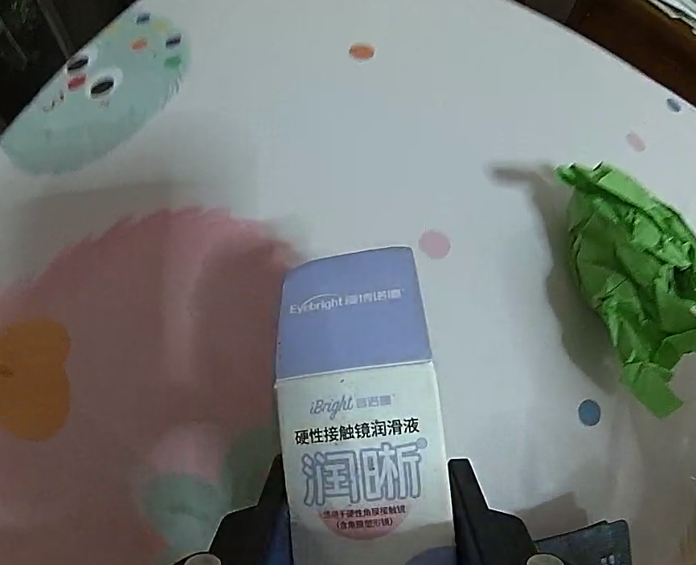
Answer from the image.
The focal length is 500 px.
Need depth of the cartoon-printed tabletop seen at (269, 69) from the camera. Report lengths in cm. Roughly 26.4 centimetres.
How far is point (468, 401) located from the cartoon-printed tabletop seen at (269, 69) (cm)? I get 20.8 centimetres.
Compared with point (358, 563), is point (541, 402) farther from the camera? Yes.
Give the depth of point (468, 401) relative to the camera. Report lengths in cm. Looks like 19.4 centimetres.
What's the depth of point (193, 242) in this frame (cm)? Around 22.0 centimetres.
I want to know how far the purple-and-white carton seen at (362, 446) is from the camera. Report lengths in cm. 10.4 centimetres.
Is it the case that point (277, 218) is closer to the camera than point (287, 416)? No.
